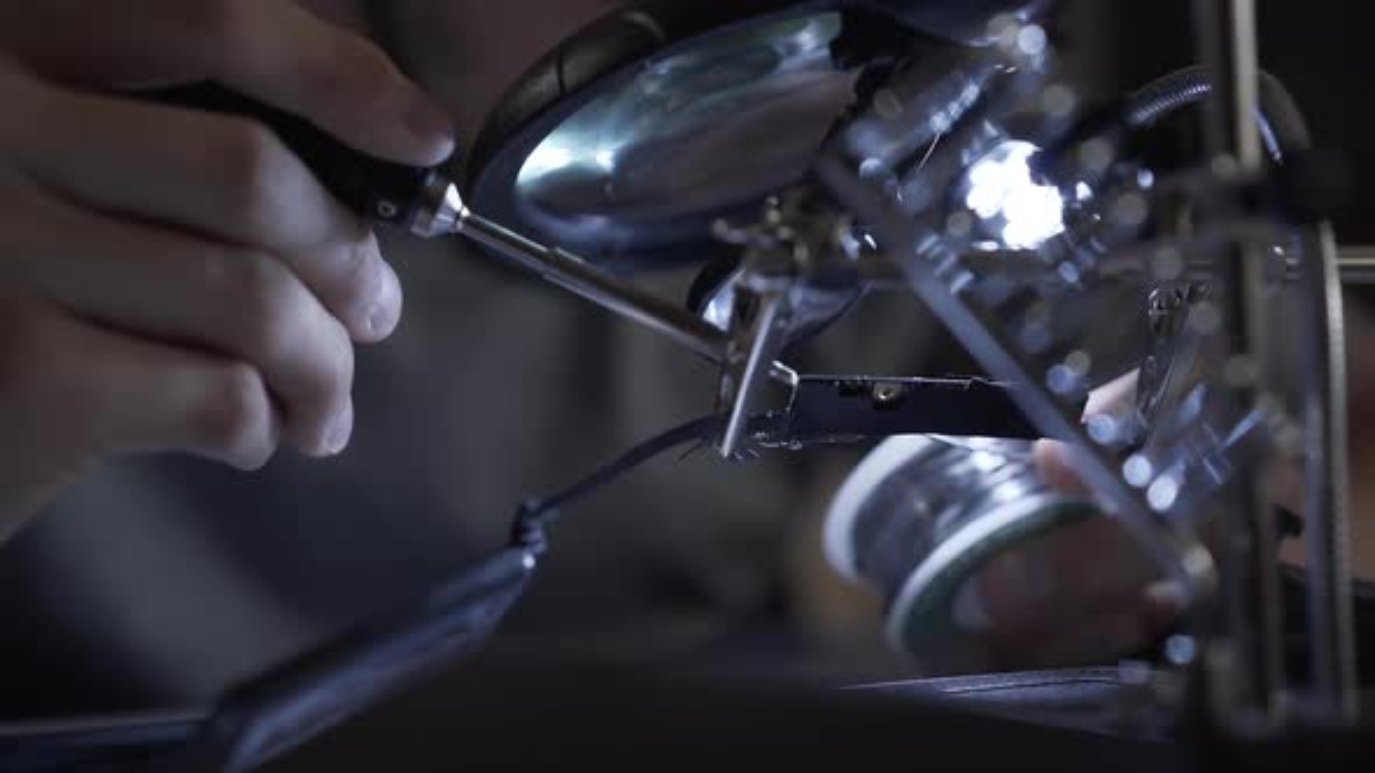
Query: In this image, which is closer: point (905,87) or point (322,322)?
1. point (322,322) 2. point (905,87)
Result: 2
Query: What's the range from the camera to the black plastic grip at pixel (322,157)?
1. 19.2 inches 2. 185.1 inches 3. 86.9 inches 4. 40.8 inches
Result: 1
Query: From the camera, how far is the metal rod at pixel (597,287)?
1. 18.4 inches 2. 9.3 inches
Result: 1
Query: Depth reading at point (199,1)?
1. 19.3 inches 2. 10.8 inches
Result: 1
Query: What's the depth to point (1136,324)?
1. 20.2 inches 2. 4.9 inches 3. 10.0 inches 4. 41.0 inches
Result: 1
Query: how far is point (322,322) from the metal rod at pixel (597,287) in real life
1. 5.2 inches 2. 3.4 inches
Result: 2
